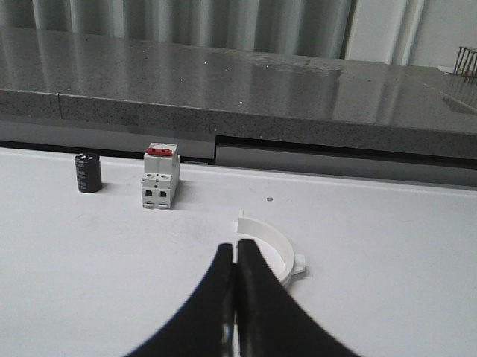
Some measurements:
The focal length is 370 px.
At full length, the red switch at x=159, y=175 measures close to 8 cm.
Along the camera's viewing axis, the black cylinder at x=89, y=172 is 47 cm out.
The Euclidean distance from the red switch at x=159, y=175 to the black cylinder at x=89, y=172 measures 9 cm.
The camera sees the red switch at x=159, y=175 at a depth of 46 cm.
